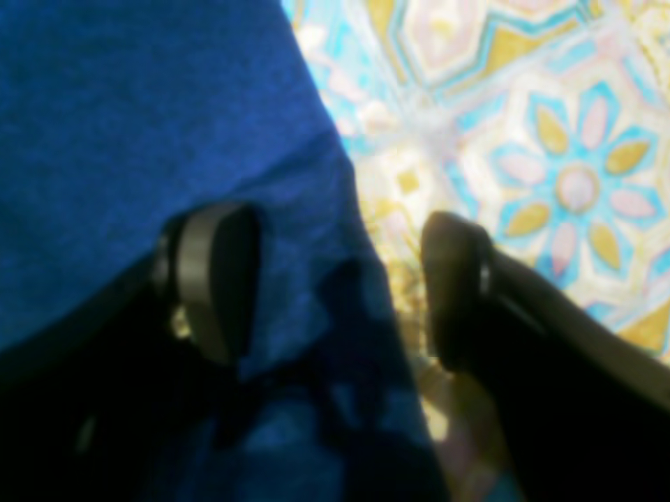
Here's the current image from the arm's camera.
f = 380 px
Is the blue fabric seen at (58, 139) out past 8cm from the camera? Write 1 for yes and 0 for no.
1
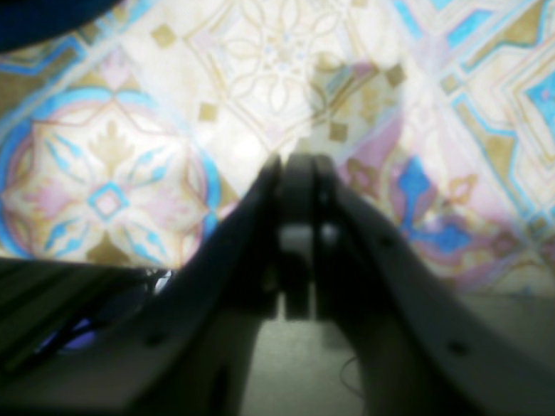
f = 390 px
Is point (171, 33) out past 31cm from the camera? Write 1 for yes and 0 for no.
0
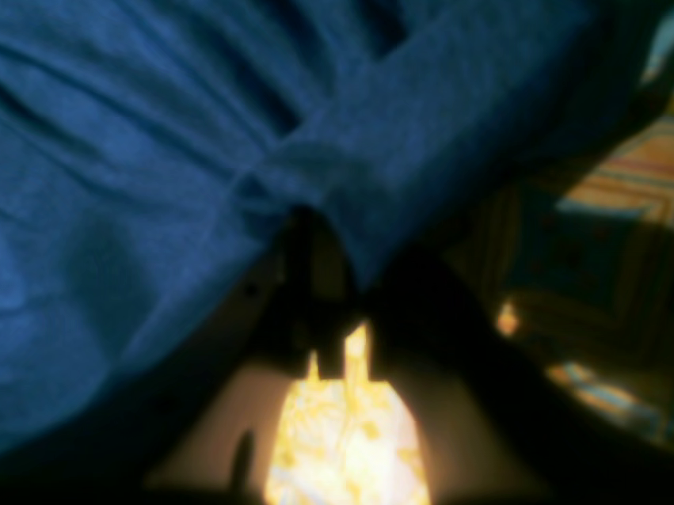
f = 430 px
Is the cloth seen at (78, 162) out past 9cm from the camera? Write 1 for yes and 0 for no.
1
